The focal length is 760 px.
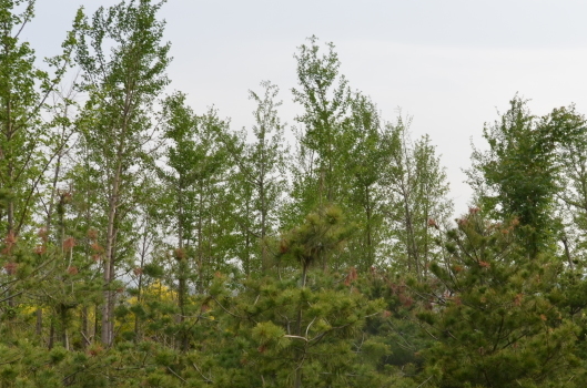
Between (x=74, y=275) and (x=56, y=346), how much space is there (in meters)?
3.79

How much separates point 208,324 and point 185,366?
6.37ft

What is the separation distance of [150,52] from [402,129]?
13575 millimetres

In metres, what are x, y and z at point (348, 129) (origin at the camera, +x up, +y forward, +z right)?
(2.22, 26.23, 1.94)

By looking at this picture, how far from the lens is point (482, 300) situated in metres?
11.9

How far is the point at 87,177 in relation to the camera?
21.8 m

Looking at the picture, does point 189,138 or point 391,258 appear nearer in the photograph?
point 189,138

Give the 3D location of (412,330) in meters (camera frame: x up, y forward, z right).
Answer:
(-2.91, 15.72, 2.52)

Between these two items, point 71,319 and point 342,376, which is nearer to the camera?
point 342,376

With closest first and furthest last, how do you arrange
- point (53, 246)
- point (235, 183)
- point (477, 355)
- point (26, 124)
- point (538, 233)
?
point (53, 246) < point (477, 355) < point (26, 124) < point (538, 233) < point (235, 183)

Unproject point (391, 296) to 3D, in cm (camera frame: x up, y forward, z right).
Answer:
(-247, 1792, 235)

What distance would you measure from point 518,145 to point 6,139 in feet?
50.0

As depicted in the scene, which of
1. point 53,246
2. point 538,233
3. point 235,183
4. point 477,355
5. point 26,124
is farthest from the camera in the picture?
point 235,183

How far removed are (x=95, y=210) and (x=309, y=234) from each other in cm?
1768

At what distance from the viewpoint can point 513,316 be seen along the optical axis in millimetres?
11774

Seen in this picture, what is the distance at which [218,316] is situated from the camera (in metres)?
10.8

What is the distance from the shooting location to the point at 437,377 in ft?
36.7

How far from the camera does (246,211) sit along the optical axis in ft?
93.3

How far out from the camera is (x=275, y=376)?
34.8 feet

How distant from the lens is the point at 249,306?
377 inches

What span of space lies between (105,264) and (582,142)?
1936 cm

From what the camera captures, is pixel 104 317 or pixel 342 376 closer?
pixel 342 376

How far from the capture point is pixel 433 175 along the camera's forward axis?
3115 centimetres
